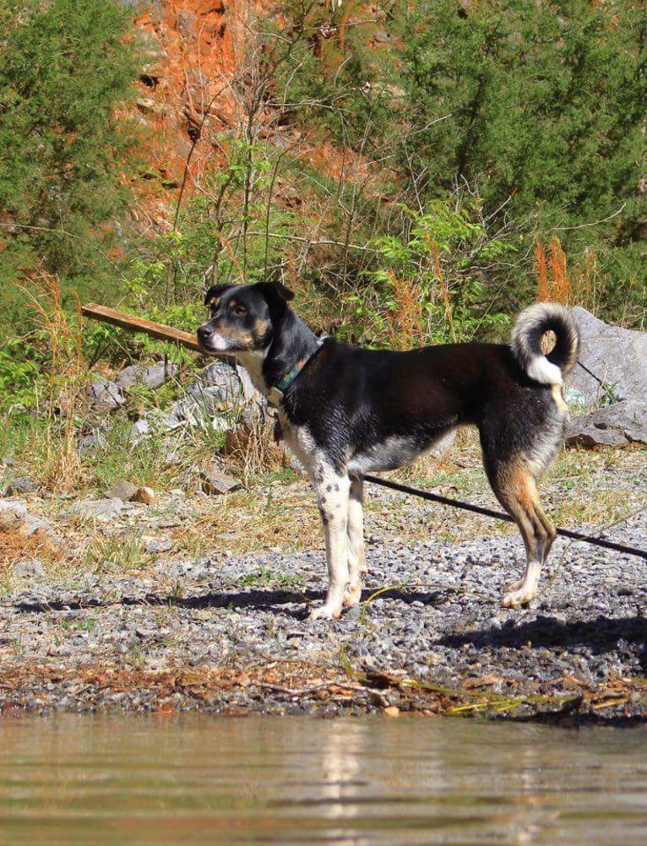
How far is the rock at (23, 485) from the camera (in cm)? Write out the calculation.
Edge pixels: (6, 491), (37, 483)
Physical span ≈ 27.4 cm
Apparent span = √((37 - 6)² + (491 - 483)²) = 32 px
Focal length ≈ 1180 px
Depth = focal length · physical span / apparent span = 1180 · 27.4 / 32 = 1010.4 cm
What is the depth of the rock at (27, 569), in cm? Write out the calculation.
Edge pixels: (12, 569), (45, 572)
Physical span ≈ 21.0 cm
Apparent span = √((45 - 12)² + (572 - 569)²) = 33 px
Depth = focal length · physical span / apparent span = 1180 · 21.0 / 33 = 750.9 cm
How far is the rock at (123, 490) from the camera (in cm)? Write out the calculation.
Edge pixels: (110, 487), (136, 493)
Physical span ≈ 22.4 cm
Apparent span = √((136 - 110)² + (493 - 487)²) = 27 px
Depth = focal length · physical span / apparent span = 1180 · 22.4 / 27 = 979.0 cm
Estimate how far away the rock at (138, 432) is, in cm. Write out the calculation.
Edge pixels: (140, 418), (140, 442)
Physical span ≈ 22.1 cm
Apparent span = 442 - 418 = 24 px
Depth = focal length · physical span / apparent span = 1180 · 22.1 / 24 = 1086.6 cm
